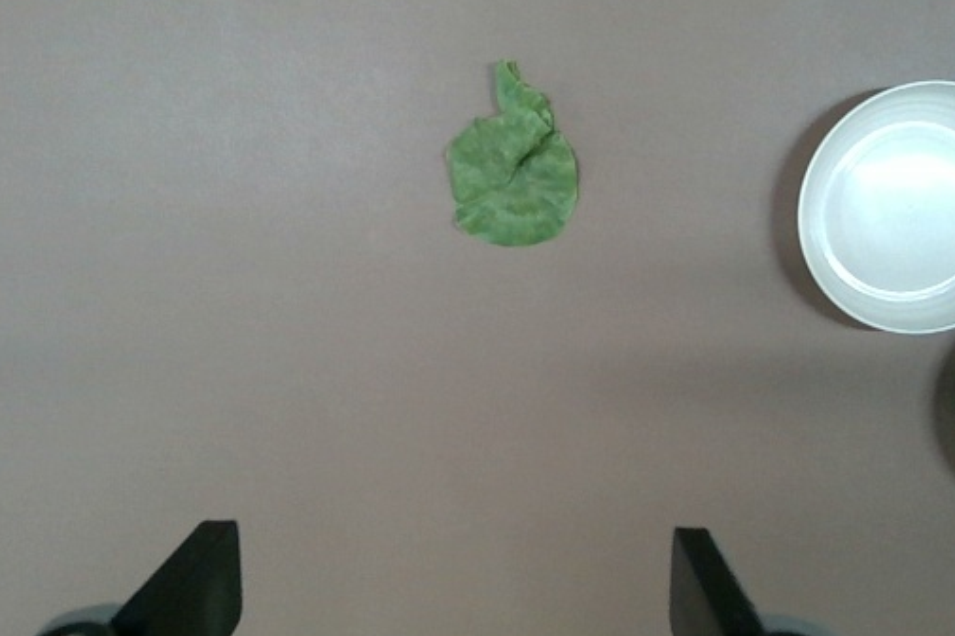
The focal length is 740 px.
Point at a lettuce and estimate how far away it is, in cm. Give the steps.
Pixel: (511, 180)
Edges: (477, 236), (552, 109)
Size in pixels = √((552 − 477)² + (236 − 109)²) = 147 px
Real size ≈ 11.8 cm
Distance = focal length × real size ÷ size in pixels = 740 × 11.8 ÷ 147 = 59.4 cm
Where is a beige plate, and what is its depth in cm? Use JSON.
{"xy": [925, 207], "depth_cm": 58.3}
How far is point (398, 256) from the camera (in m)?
0.61
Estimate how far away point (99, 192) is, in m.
0.60
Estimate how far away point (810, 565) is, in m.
0.64
